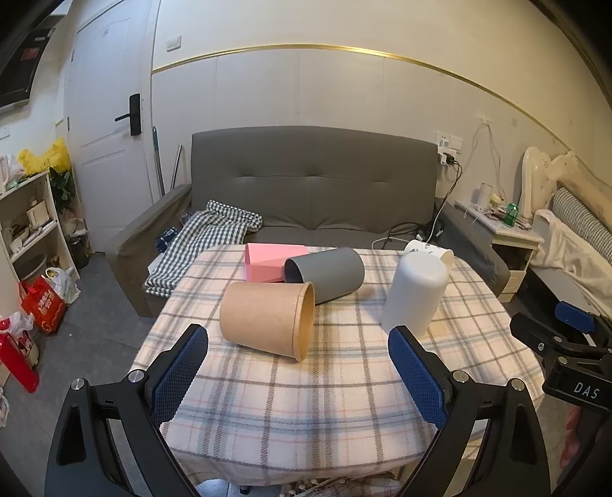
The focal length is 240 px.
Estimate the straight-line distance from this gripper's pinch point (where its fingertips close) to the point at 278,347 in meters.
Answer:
0.101

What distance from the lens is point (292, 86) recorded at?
84.6 centimetres

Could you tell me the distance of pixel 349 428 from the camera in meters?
0.179

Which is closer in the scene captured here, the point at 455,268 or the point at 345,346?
the point at 345,346

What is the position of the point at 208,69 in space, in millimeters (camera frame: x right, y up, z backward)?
(-427, 926, -784)

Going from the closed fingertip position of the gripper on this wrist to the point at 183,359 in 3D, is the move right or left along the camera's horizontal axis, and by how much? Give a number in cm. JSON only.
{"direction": "left", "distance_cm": 4.6}

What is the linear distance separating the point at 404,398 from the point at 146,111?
149.7cm

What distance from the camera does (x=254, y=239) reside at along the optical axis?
36.34 inches

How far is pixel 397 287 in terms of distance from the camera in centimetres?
25.6

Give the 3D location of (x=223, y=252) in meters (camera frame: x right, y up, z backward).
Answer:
(-0.148, 0.020, -0.451)

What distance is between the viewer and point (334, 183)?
0.953m

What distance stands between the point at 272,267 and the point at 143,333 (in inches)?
34.73

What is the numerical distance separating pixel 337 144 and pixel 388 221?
0.404 metres

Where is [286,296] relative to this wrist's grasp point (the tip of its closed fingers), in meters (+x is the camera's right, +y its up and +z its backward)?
(-0.010, 0.001, -0.093)

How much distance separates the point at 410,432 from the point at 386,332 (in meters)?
0.142

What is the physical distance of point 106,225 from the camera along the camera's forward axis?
126.7 cm

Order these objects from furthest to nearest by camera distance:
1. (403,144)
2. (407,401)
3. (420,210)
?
(420,210) → (403,144) → (407,401)

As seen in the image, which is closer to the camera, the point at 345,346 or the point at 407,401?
the point at 407,401

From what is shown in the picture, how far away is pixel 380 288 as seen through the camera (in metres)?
0.369

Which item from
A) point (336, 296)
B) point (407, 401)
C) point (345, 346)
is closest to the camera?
point (407, 401)

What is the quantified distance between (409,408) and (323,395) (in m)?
0.095

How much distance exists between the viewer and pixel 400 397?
0.204 metres

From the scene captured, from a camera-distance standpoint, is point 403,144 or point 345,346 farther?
point 403,144

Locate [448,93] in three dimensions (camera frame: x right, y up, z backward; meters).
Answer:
(0.761, 0.851, -0.767)

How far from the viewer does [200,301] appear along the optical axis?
327mm

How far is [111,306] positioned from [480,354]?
145.8 cm

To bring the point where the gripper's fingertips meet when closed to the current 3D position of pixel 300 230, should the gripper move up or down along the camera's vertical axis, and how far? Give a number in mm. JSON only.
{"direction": "up", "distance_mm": 170}
